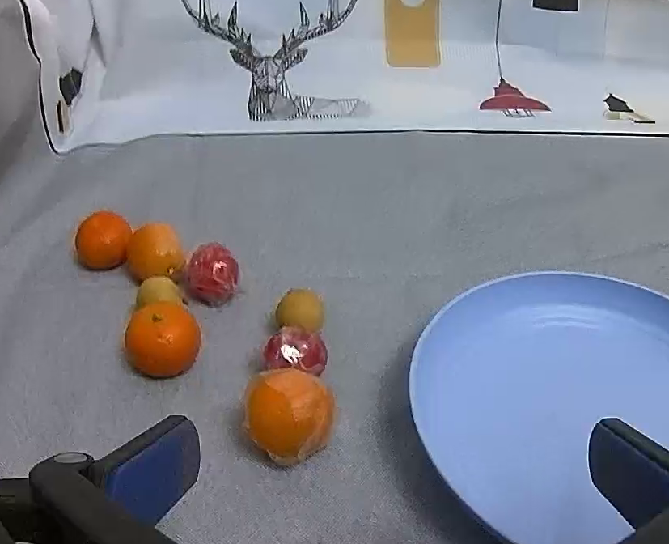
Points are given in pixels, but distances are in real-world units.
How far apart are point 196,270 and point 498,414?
0.180m

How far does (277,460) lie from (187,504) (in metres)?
0.044

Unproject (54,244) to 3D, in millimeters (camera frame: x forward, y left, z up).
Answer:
(384, 194, 19)

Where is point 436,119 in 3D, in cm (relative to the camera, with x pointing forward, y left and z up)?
(57.6, -9.9, 15.1)

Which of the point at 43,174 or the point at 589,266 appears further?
the point at 43,174

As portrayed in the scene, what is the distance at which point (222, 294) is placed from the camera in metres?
0.336

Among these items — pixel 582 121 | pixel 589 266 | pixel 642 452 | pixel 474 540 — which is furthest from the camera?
pixel 582 121

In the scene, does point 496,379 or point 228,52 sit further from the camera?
point 228,52

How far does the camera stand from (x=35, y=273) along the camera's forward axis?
1.172 feet

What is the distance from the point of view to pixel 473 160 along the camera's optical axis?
50.4cm

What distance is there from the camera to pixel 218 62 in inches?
23.44

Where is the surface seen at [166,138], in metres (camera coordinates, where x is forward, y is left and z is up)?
(0.516, 0.152, 0.118)

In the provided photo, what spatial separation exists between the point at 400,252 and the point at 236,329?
12.5 centimetres

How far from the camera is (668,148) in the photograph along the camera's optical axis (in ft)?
1.805

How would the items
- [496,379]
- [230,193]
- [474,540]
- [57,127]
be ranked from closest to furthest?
[474,540], [496,379], [230,193], [57,127]

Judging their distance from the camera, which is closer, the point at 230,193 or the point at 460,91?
the point at 230,193

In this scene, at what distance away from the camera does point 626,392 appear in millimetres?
284

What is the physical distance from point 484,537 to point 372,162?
33.8 centimetres

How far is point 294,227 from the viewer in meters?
0.410

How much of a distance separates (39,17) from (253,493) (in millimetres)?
413

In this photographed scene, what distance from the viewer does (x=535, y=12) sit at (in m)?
0.613

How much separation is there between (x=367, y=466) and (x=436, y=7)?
526 millimetres

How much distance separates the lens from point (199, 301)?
13.56 inches
